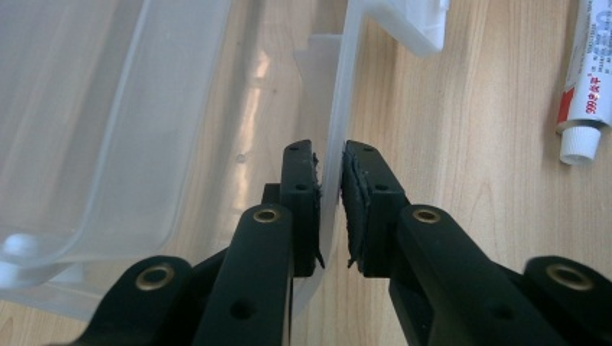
Where along the depth axis is the light wooden table at column 477, row 144, counting from the camera? Answer: Approximately 184 millimeters.
Which is farther away in this picture, the spot at column 549, row 69 or the spot at column 335, row 170? Answer: The spot at column 549, row 69.
How far into the scene is the spot at column 260, row 107, counting from the camera? Answer: Approximately 218 millimeters.
